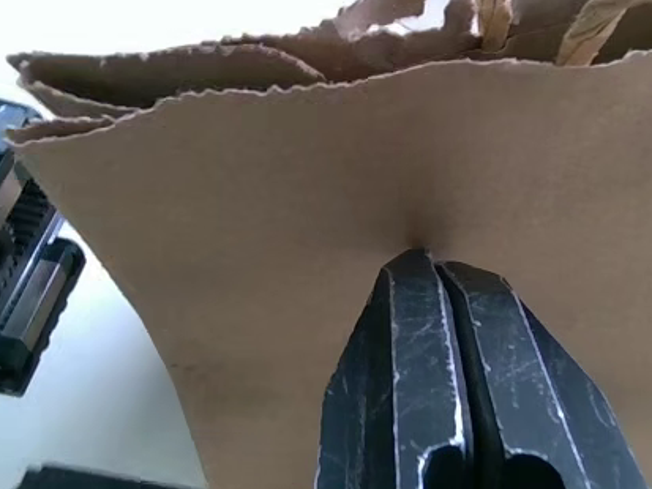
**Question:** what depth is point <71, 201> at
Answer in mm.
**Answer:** The depth is 94 millimeters.

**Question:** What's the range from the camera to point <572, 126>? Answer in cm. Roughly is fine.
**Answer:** Close to 8 centimeters.

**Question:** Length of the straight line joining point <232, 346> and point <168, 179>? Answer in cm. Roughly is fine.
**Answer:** That's roughly 4 centimeters.

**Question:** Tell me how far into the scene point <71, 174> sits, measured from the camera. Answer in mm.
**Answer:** It's roughly 90 millimeters from the lens.

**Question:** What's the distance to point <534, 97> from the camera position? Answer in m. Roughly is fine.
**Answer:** The camera is 0.08 meters from point <534, 97>.

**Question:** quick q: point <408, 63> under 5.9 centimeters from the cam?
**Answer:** Nope.

